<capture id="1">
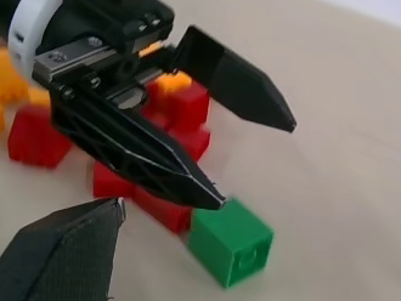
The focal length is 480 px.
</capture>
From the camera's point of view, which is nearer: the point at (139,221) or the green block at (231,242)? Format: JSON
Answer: {"value": "green block at (231,242)"}
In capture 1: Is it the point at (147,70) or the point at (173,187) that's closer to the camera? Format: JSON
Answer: {"value": "point at (173,187)"}
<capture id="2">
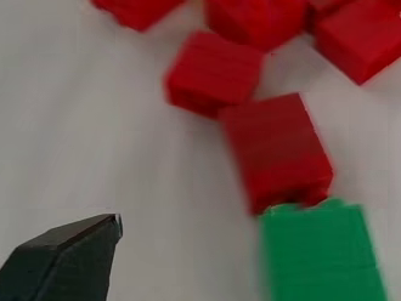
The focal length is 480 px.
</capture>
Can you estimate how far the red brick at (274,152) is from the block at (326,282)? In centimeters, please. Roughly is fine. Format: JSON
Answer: {"value_cm": 5}
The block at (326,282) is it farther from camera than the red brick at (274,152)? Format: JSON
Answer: {"value": false}
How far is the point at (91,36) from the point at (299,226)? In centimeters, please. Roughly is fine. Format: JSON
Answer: {"value_cm": 13}
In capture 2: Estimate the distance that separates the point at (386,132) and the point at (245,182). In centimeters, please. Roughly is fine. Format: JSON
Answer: {"value_cm": 7}
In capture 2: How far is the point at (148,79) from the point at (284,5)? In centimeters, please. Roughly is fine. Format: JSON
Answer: {"value_cm": 7}
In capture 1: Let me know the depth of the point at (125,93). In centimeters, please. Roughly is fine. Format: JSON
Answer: {"value_cm": 25}
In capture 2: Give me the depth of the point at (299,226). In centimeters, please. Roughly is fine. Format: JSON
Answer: {"value_cm": 14}
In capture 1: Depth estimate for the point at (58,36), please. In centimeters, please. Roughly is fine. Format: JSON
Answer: {"value_cm": 23}
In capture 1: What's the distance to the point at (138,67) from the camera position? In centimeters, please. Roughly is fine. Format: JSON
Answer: {"value_cm": 25}
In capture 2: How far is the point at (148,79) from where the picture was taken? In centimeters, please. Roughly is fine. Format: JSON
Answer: {"value_cm": 21}
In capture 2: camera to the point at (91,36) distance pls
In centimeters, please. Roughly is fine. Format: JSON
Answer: {"value_cm": 22}
